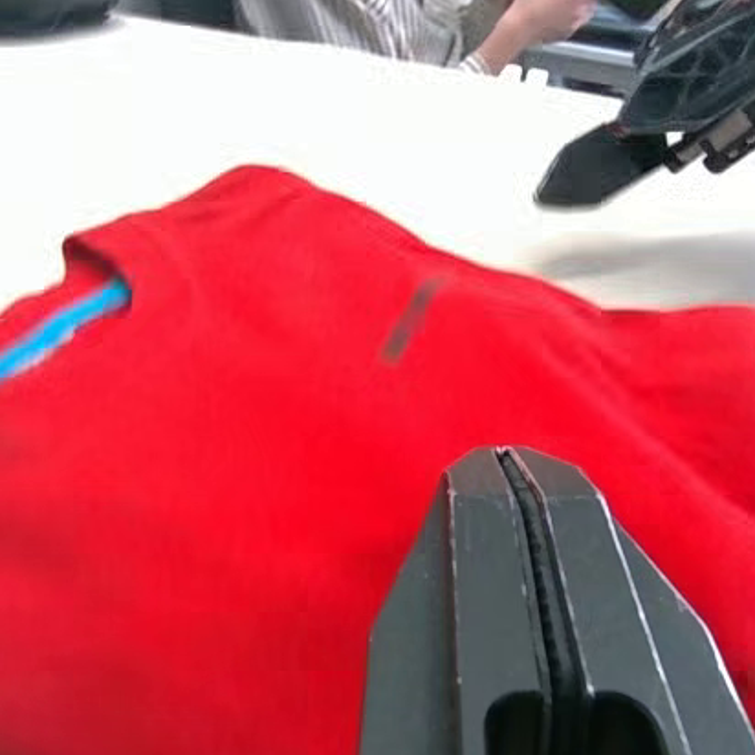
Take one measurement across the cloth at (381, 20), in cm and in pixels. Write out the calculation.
True span: about 31.1 cm
Endpoints: (240, 20), (460, 20)
Span in pixels = 460 - 240 = 220 px
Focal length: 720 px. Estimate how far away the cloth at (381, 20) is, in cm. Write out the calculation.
Distance = focal length * true span / span in pixels = 720 * 31.1 / 220 = 101.8 cm
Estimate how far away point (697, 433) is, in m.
0.173
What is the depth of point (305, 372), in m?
0.170
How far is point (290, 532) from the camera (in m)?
0.131
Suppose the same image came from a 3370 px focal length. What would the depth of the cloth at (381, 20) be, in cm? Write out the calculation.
Distance = focal length * true span / span in pixels = 3370 * 31.1 / 220 = 476.4 cm
